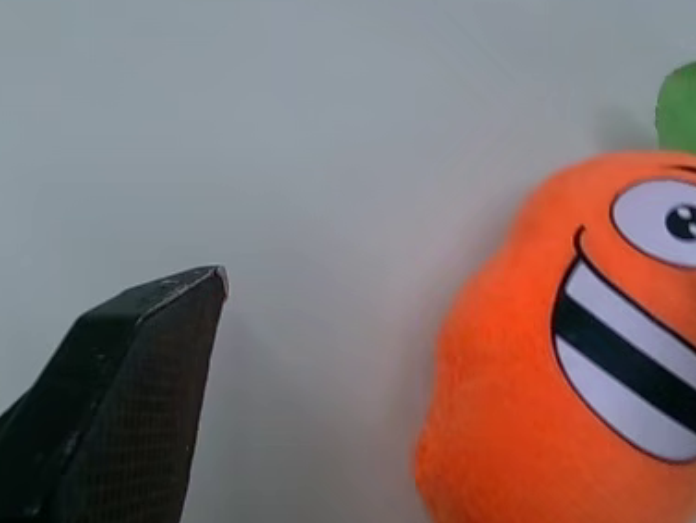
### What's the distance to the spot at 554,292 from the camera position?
Around 116 mm.

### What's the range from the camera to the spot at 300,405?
The depth is 125 mm.

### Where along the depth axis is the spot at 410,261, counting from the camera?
I'd estimate 148 mm.

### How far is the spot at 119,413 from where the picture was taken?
71 mm from the camera.

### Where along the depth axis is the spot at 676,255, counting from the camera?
About 117 mm from the camera.

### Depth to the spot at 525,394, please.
Somewhere near 110 mm.

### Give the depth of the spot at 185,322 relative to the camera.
Maybe 91 mm.

